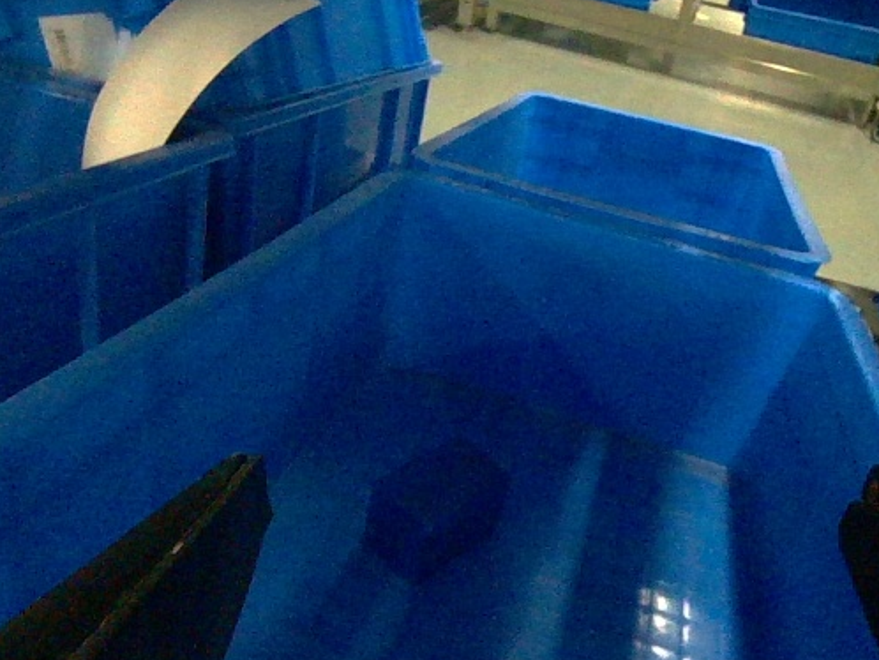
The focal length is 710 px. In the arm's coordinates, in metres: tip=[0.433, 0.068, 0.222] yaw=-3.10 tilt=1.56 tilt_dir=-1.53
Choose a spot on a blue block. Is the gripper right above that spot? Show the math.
Blue block: pixel (436, 509)
Where the gripper would land: below the image
Gap right in the image ≈ -0.011 m
Gap up in the image ≈ 0.191 m
Image right, in the arm's axes = (cos(yaw), sin(yaw)) = (cos(-3.10), sin(-3.10)) = (-0.999, -0.042)
Image up, in the arm's axes = (-sin(yaw), cos(yaw)) = (0.042, -0.999)
Move = gap right * image right + gap up * image up = -0.011 * (-0.999, -0.042) + 0.191 * (0.042, -0.999) = (0.019, -0.190) m
Goal = tip + move = (0.433, 0.068) + (0.019, -0.190) = (0.452, -0.122) m
Length of the move = sqrt(0.019^2 + (-0.190)^2) = 0.191 m
Lined up (within 0.02 m)? 0.191 >= 0.02, so no
